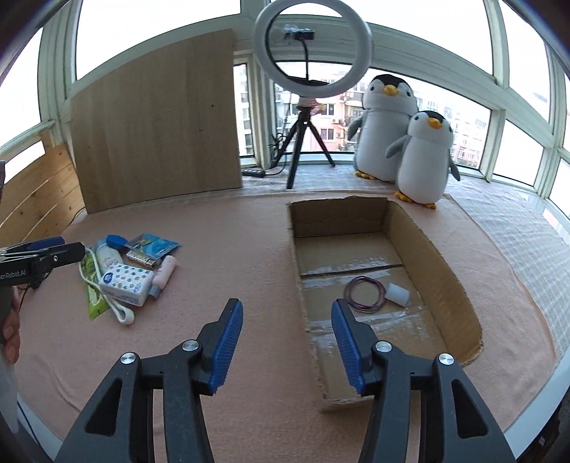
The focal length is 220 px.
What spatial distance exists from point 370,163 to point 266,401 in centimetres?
52.5

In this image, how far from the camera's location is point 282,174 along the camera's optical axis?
54.1 centimetres

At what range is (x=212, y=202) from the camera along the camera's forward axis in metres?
0.45

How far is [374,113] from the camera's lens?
1.396 ft

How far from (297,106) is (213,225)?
32.3cm

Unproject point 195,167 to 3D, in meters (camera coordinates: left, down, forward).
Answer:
(0.208, -0.183, 0.464)

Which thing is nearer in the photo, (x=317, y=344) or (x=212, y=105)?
(x=317, y=344)

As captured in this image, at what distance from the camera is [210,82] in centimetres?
36.5

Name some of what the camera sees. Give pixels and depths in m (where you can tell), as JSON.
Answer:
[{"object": "purple hair-tie ring", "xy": [365, 290]}, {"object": "wooden board", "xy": [157, 125], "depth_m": 0.403}, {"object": "ring light", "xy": [314, 48]}, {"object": "cardboard box", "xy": [442, 271], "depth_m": 0.201}, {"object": "small white cap", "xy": [397, 294], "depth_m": 0.232}]

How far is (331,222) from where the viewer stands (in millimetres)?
317

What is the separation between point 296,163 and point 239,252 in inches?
10.06

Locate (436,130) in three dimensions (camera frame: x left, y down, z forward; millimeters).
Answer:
(-294, -222, 306)

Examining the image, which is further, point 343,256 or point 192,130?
point 192,130

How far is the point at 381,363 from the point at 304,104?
19.58 inches

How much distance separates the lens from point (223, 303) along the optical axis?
253mm

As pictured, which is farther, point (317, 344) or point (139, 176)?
point (139, 176)

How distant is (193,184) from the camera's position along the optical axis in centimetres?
48.3

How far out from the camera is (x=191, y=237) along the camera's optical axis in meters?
0.36
